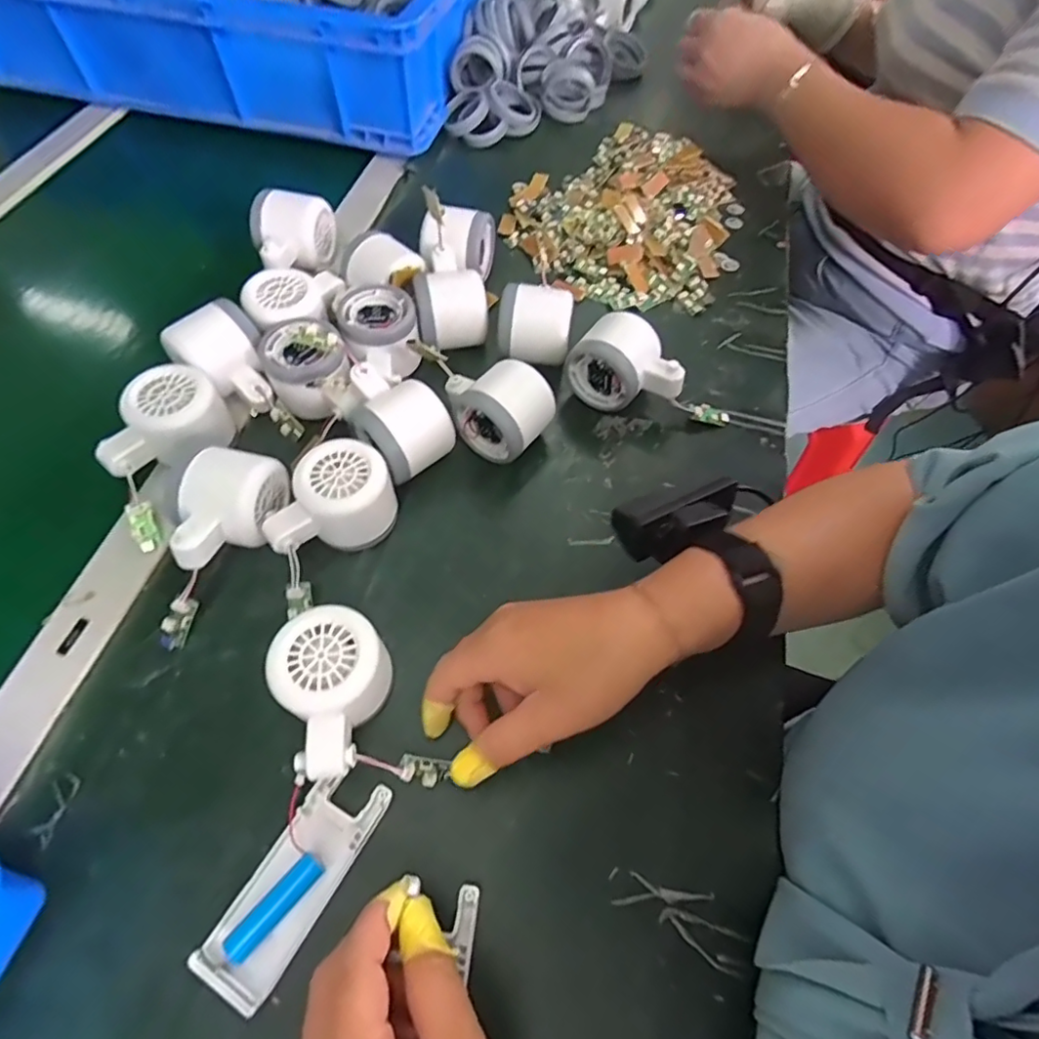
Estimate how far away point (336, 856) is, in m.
0.277
